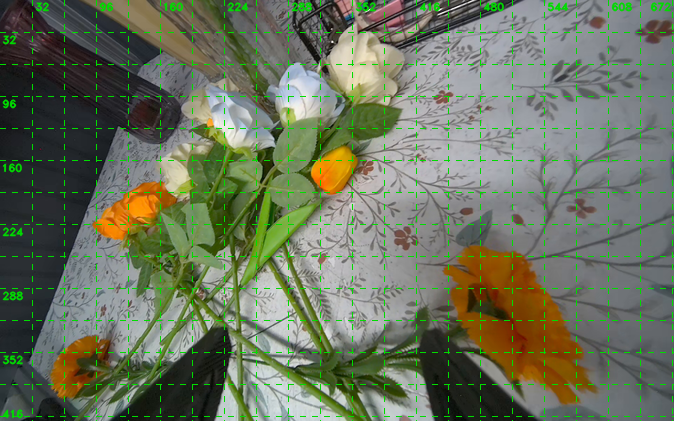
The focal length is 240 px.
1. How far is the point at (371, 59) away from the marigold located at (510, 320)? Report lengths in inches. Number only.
7.8
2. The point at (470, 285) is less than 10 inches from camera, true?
yep
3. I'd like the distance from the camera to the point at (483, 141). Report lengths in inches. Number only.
7.6
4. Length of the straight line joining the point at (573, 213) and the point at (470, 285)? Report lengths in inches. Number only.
3.3
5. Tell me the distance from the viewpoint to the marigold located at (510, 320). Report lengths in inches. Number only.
4.9
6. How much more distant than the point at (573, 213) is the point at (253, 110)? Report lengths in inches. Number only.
2.7
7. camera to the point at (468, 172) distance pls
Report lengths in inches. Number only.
7.5
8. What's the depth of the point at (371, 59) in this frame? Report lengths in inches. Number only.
7.9
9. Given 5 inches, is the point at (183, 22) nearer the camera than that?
nope
